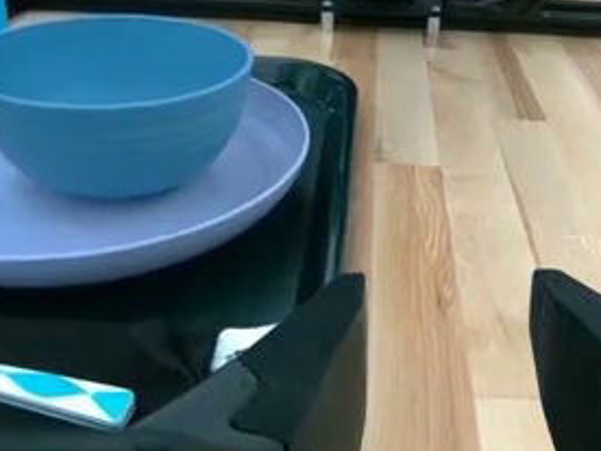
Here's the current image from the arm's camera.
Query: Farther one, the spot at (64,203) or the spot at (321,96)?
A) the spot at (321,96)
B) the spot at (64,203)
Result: A
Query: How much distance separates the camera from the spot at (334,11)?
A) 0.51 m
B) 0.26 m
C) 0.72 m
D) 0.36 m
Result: C
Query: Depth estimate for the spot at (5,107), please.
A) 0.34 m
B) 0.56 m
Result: A
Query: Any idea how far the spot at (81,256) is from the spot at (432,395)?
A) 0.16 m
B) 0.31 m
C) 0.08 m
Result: A
